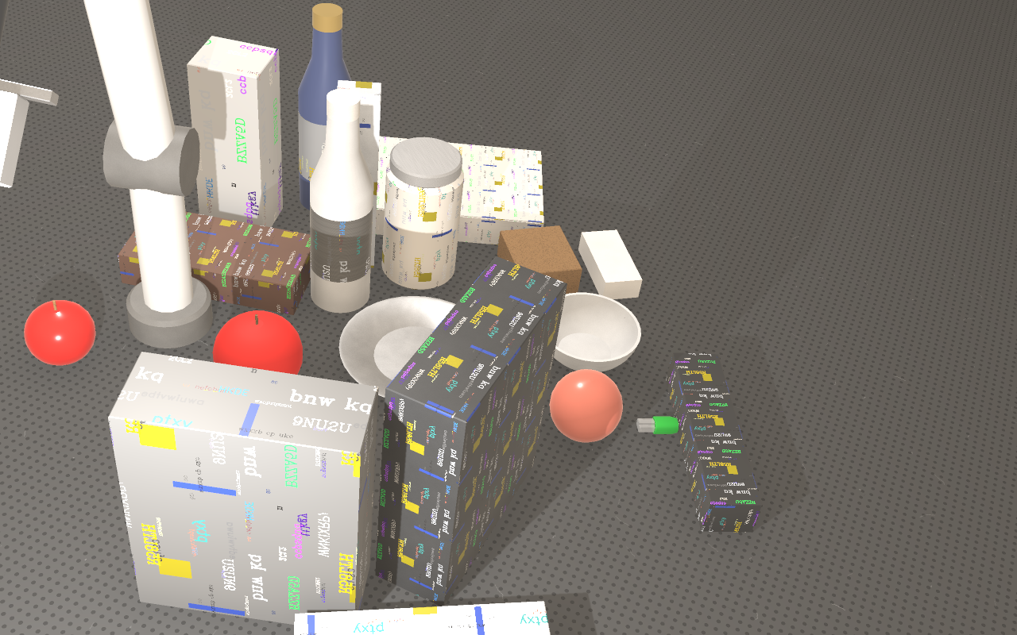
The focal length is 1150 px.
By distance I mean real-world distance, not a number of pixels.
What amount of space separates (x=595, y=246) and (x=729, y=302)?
157mm

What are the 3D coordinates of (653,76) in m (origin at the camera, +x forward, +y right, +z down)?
(1.593, 0.201, -0.335)

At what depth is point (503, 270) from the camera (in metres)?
0.89

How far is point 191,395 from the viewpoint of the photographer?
768 mm

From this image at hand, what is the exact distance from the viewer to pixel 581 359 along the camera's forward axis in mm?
1087

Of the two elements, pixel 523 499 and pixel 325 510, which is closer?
pixel 325 510

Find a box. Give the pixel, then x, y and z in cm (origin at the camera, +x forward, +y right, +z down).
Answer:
(237,130), at (114.2, -26.9, -18.6)

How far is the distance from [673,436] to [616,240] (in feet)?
0.88

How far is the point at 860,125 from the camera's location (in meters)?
1.55

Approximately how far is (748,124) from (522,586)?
819 millimetres

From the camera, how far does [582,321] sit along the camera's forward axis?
116.8cm

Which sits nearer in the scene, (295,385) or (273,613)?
(295,385)

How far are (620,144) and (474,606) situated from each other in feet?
2.46

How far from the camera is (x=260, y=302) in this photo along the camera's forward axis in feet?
3.74

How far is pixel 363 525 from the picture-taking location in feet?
2.73

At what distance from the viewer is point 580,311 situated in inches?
45.95

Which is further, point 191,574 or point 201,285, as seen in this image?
point 201,285

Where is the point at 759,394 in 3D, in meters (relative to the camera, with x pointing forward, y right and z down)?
(1.133, 0.248, 0.076)
